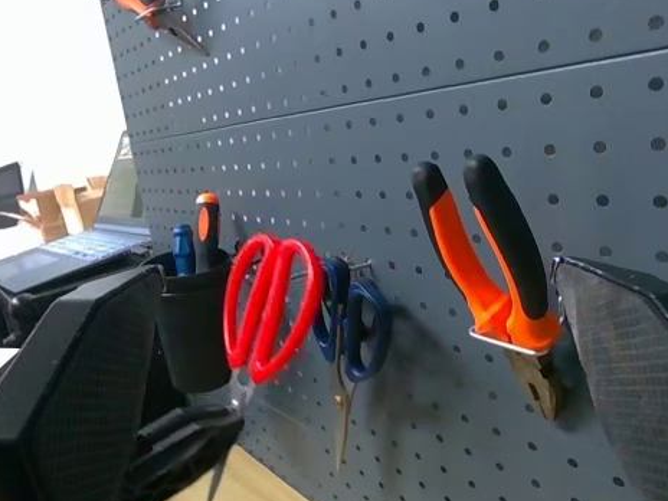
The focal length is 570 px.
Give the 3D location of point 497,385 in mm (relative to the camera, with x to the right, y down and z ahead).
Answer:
(94, 77, 334)

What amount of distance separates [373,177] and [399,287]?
0.07 meters

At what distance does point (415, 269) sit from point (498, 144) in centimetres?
10.4

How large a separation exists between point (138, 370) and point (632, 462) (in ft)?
0.25

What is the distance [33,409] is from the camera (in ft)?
0.20

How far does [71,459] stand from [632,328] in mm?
78

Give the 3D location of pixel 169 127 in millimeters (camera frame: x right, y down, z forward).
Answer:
(-178, -133, 603)

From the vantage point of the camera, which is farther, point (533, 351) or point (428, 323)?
point (428, 323)

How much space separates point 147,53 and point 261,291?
1.289 feet

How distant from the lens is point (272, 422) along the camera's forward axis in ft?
1.98

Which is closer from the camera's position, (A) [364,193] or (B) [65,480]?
(B) [65,480]

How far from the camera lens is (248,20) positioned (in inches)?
16.81

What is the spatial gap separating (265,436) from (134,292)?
1.907 feet

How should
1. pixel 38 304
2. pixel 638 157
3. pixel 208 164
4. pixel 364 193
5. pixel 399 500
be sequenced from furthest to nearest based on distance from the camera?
1. pixel 38 304
2. pixel 208 164
3. pixel 399 500
4. pixel 364 193
5. pixel 638 157

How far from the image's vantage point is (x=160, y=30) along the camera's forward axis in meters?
0.55

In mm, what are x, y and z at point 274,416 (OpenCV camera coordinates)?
(-63, 174, 600)

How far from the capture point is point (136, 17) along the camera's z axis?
0.59m

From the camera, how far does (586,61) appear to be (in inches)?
9.45

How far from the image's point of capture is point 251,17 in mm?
422

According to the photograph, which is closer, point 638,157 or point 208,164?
point 638,157

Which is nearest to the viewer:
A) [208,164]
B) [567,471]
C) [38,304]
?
[567,471]

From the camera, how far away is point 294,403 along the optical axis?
551mm

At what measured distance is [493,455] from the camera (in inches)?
13.93
